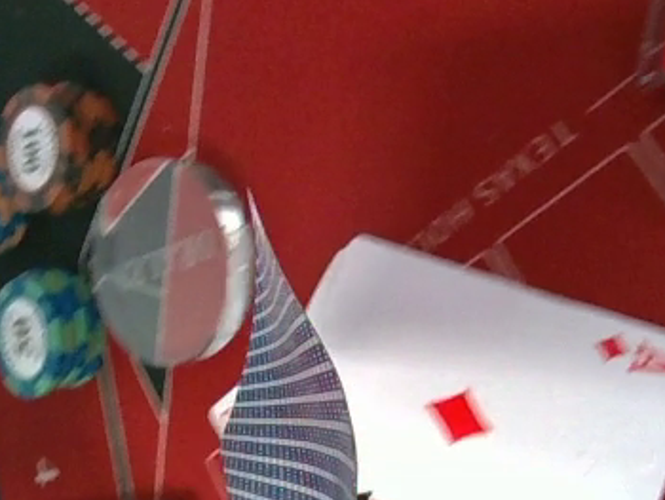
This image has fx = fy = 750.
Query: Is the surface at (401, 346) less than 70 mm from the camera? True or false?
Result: false
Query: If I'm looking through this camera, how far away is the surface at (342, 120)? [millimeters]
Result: 187 mm
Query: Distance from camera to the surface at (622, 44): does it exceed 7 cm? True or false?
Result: true
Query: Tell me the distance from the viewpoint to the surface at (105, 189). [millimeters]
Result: 244 mm
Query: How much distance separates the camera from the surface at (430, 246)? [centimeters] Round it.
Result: 17 cm
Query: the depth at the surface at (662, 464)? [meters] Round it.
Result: 0.14 m
